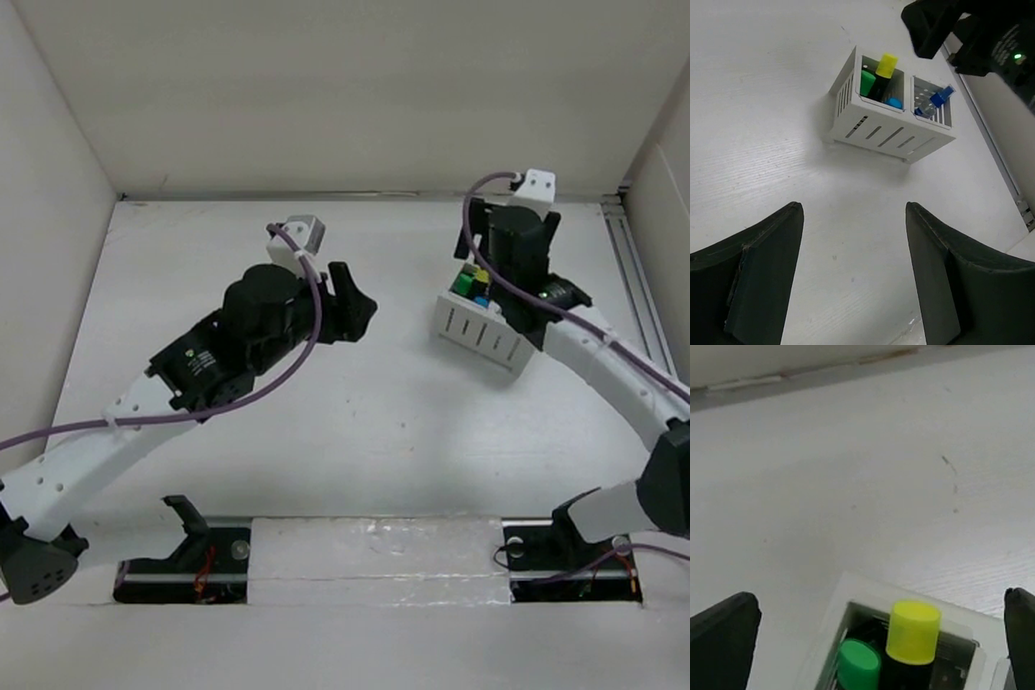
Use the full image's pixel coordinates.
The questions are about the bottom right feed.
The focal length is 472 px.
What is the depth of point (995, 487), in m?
0.425
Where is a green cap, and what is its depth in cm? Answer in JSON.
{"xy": [859, 670], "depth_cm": 24.7}
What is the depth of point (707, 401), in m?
0.492
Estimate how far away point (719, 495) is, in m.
0.444
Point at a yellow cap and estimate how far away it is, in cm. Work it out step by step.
Pixel: (914, 629)
Edge pixels: (909, 665), (917, 601)
Span in the image = sqrt((917 - 909)^2 + (665 - 601)^2) = 64 px
Actual span ≈ 3.3 cm
Depth = focal length * actual span / span in the image = 472 * 3.3 / 64 = 24.3 cm
